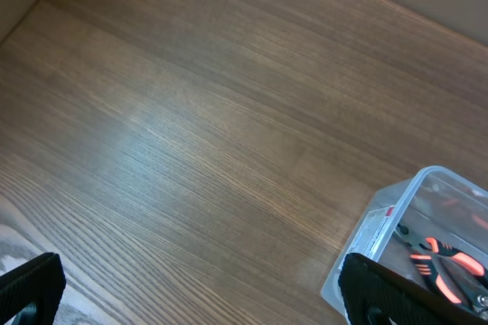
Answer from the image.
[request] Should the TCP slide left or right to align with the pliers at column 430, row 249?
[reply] Right
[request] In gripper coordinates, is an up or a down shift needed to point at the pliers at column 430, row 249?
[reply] Down
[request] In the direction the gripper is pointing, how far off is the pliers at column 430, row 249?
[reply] 8.2 in
